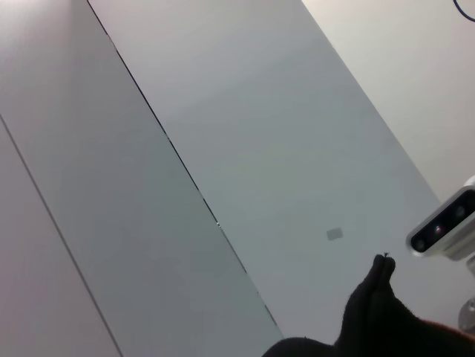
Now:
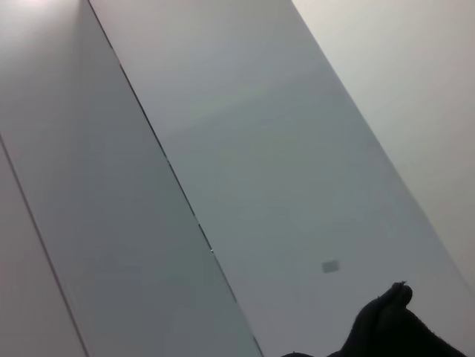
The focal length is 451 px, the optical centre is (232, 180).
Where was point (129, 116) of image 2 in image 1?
[130, 102]
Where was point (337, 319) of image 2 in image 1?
[344, 283]
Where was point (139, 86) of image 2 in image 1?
[137, 71]
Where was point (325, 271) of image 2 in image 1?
[329, 238]
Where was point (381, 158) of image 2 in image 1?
[379, 125]
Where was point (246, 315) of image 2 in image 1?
[257, 285]
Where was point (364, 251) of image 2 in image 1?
[367, 217]
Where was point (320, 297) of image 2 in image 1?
[327, 263]
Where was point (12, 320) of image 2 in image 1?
[40, 307]
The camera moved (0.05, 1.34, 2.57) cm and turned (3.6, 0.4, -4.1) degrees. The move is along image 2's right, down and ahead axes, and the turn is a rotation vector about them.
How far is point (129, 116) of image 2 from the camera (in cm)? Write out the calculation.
Match in image 1: (130, 102)
Lens distortion: small
Without the rotation = (130, 102) rotated by (-3.6, -0.4, 4.1) degrees = (132, 124)
Parallax in y = 124 - 116 = 8 px, too small to triangulate
Depth by eye ≈ 93.9 cm
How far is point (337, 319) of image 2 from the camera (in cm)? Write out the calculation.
Match in image 1: (344, 283)
Lens distortion: small
Without the rotation = (344, 283) rotated by (-3.6, -0.4, 4.1) degrees = (334, 321)
Parallax in x = 334 - 337 = -3 px, too small to triangulate
Depth by eye ≈ 87.0 cm
